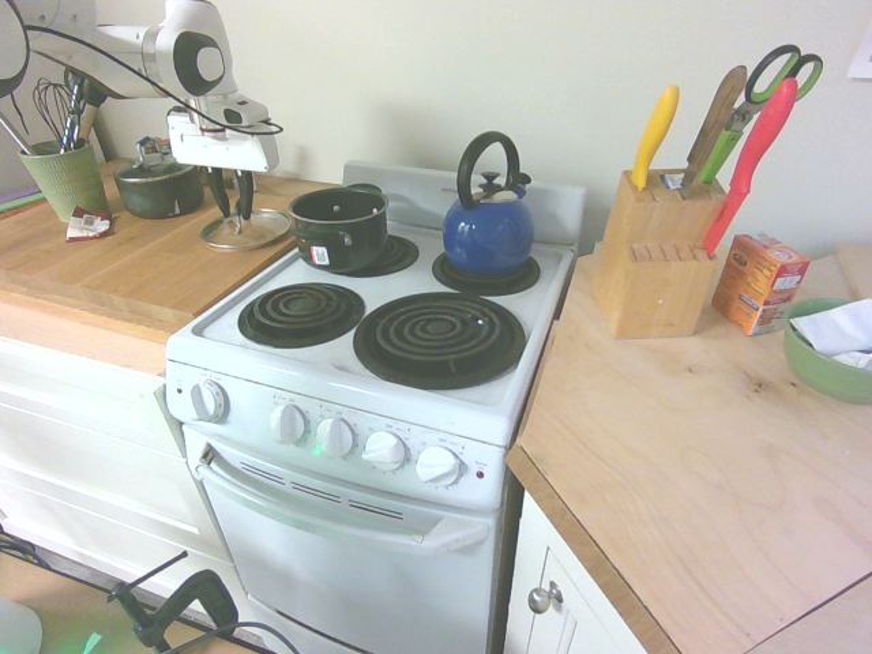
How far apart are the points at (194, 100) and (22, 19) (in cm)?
42.8
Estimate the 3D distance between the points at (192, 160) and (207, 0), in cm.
25.6
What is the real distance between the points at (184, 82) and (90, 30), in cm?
18.2
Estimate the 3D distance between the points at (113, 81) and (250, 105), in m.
0.19
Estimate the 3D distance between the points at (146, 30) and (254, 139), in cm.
19.8
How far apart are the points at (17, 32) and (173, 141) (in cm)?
53.1
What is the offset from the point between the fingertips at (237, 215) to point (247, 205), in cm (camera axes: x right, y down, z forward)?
2.8, -1.4, -2.9
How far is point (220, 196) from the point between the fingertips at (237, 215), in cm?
4.5
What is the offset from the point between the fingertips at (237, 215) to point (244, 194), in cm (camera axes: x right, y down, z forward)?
2.9, -3.0, -4.4
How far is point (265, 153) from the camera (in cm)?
87.5
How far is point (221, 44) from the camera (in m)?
0.81
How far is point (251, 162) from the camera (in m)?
0.89
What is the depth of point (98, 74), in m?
0.73
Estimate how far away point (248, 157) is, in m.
0.89
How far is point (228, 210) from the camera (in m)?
0.99
